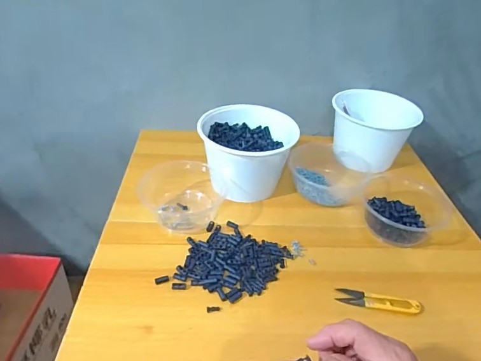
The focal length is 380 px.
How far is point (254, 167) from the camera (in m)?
0.613
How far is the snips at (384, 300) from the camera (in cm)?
49.6
